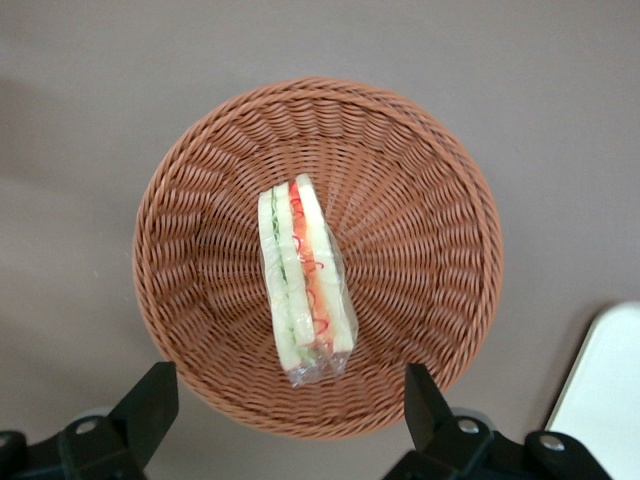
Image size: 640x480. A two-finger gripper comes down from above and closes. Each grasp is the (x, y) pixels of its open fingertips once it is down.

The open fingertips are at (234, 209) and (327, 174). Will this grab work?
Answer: No

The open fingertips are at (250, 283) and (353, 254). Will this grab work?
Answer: Yes

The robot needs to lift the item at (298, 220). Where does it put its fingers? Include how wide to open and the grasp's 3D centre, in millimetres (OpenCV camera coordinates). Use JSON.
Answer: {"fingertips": [[256, 320], [362, 277]], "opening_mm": 79, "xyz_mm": [-9, 37, 266]}

